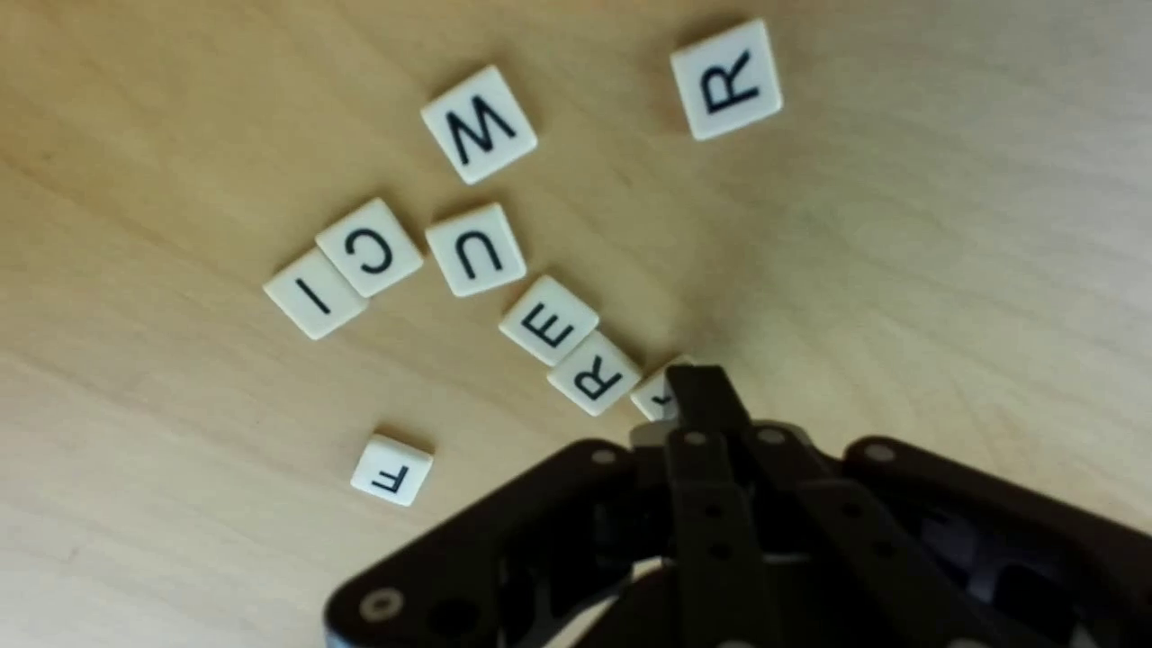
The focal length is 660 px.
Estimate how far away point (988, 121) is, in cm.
14.1
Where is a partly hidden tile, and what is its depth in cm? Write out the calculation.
Pixel: (310, 291)
Edges: (288, 266), (342, 324)
Apparent span = √((342 − 288)² + (324 − 266)²) = 79 px
True span ≈ 1.8 cm
Distance = focal length × true span ÷ apparent span = 660 × 1.8 ÷ 79 = 15.0 cm
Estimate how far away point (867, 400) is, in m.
0.176
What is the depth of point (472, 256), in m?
0.154
